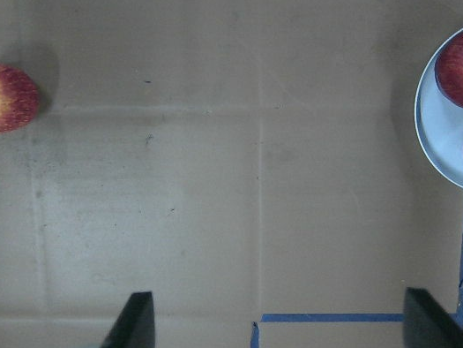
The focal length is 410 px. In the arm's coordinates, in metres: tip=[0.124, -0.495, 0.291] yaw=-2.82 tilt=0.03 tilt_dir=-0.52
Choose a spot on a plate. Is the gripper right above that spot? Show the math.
Plate: at (443, 123)
Going straight down, the gripper lands at: (263, 186)
Error right in the image ≈ 0.189 m
Error up in the image ≈ 0.065 m
Image right, in the arm's axes = (cos(yaw), sin(yaw)) = (cos(-2.82), sin(-2.82)) = (-0.949, -0.316)
Image up, in the arm's axes = (-sin(yaw), cos(yaw)) = (0.316, -0.949)
Move = error right · image right + error up · image up = 0.189 · (-0.949, -0.316) + 0.065 · (0.316, -0.949) = (-0.159, -0.121) m
Goal = tip + move = (0.124, -0.495) + (-0.159, -0.121) = (-0.035, -0.616) m
Length of the move = √((-0.159)² + (-0.121)²) = 0.200 m
Lined up (within 0.02 m)? 0.200 ≥ 0.02, so no
